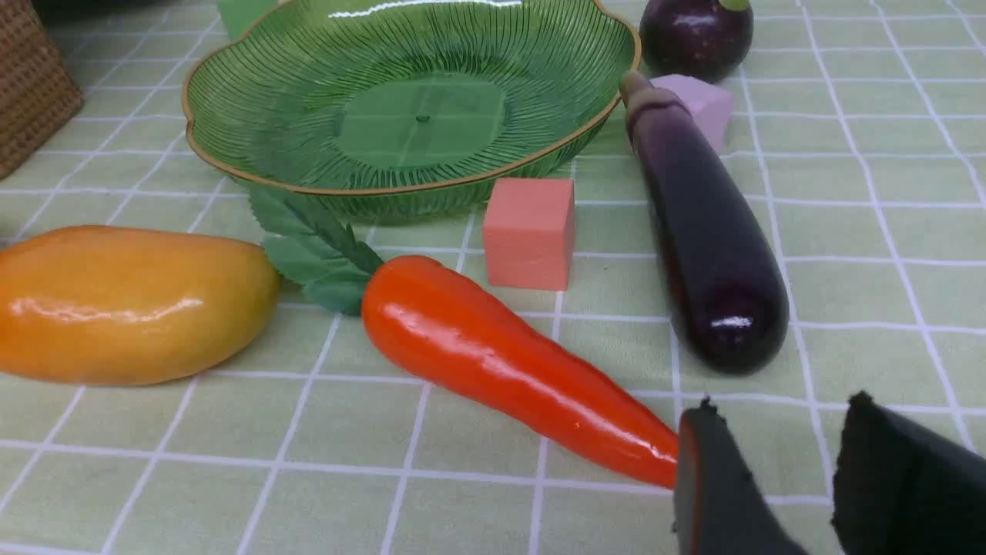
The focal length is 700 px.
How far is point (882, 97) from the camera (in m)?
0.392
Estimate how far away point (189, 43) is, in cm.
52.7
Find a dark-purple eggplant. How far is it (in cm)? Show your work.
Position in the image: (724, 284)
Edges: (653, 231), (749, 208)
Apparent size = √((749 − 653)² + (231 − 208)²) = 99 px
True size ≈ 3.8 cm
Depth = focal length × true size ÷ apparent size = 700 × 3.8 ÷ 99 = 26.9 cm
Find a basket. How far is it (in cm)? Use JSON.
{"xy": [39, 89], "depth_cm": 42.7}
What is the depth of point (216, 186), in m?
0.387
